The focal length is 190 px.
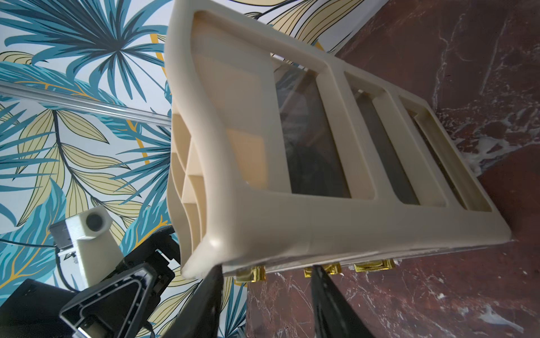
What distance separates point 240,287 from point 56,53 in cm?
89.6

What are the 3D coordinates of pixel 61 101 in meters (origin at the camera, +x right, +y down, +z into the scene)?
(-0.685, -0.203, 0.637)

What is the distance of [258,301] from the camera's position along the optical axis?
0.60 meters

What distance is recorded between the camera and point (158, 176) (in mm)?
731

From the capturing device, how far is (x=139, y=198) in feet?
2.26

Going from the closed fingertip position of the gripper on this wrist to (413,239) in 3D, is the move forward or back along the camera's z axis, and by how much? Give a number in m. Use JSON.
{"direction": "forward", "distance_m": 0.019}

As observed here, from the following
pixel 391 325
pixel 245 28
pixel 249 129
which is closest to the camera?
pixel 249 129

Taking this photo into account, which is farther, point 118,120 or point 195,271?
point 118,120

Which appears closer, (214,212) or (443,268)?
(214,212)

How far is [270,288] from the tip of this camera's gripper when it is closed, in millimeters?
527

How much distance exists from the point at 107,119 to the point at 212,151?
2.765 ft

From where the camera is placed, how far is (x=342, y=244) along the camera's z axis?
0.09 metres

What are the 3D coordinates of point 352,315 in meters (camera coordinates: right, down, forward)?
(0.029, 0.047, 0.063)

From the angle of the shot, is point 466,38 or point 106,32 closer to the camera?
point 466,38

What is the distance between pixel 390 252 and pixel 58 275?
33.75 inches

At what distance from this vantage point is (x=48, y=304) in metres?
0.22

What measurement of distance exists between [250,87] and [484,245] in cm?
22.6

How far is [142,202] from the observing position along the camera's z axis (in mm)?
690

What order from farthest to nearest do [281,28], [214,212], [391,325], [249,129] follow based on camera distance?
1. [281,28]
2. [391,325]
3. [249,129]
4. [214,212]

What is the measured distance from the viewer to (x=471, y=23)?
0.21 meters

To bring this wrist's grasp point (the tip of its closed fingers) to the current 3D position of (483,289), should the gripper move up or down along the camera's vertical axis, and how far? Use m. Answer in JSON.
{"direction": "down", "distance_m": 0.057}

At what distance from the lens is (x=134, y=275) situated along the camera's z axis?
0.17 m

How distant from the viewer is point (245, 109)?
10.7 centimetres

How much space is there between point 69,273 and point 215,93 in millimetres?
804

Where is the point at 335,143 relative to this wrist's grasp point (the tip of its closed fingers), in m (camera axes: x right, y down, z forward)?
(0.052, -0.066, 0.046)

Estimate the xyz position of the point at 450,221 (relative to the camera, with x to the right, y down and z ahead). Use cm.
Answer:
(13.4, 3.7, 13.7)

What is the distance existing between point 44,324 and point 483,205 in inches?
18.08
